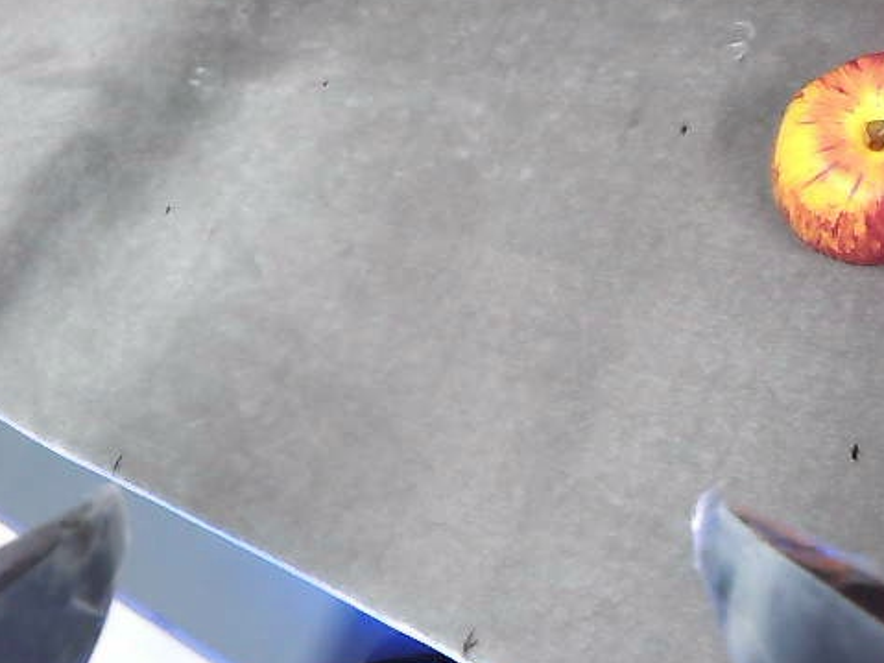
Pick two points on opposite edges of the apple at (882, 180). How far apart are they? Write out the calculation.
Real span ≈ 7.4 cm
Endpoints: (882, 52), (882, 263)
Apparent span = 263 − 52 = 211 px
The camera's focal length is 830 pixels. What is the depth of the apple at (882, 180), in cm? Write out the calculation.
Distance = focal length × real span / apparent span = 830 × 7.4 / 211 = 29.1 cm
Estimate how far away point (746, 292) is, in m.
0.347
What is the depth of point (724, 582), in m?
0.102
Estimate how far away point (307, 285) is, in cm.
44.4
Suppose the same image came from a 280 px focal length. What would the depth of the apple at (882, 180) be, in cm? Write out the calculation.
Distance = focal length × real span / apparent span = 280 × 7.4 / 211 = 9.8 cm
